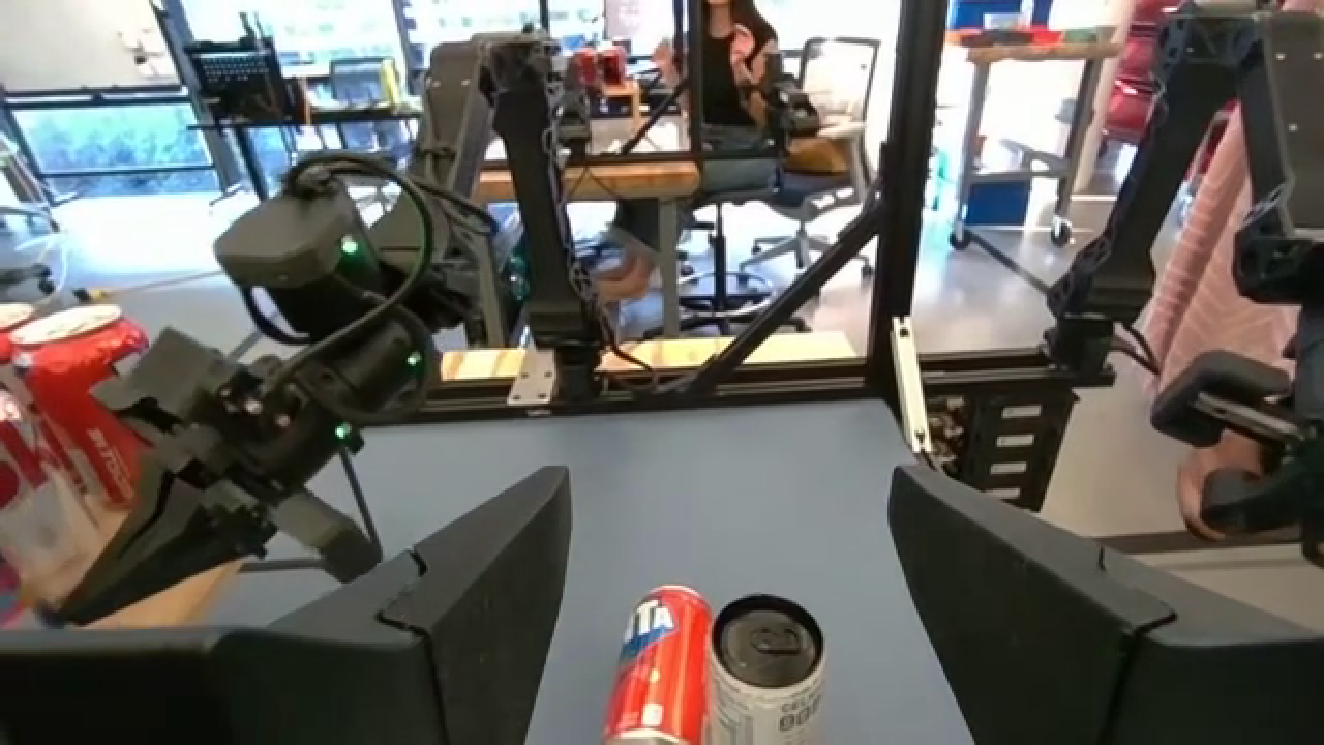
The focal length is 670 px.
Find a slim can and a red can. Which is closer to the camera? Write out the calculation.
Slim can: at (766, 650), depth ≈ 31.0 cm
Red can: at (75, 342), depth ≈ 36.9 cm
Depths: 31.0 < 36.9
Closer: slim can
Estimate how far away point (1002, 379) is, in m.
0.768
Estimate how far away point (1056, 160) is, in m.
3.273
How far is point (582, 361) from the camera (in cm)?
75.2
